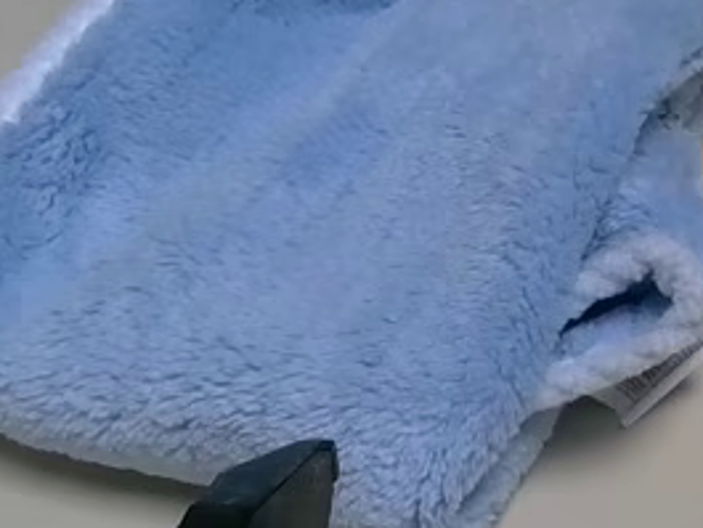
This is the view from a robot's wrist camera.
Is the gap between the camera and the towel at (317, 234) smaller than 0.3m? Yes
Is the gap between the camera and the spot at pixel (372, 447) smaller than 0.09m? No
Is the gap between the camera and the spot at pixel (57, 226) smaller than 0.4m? Yes
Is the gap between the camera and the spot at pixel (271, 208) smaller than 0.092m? No
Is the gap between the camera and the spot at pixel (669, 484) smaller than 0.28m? Yes
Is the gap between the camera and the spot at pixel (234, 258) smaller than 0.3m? Yes
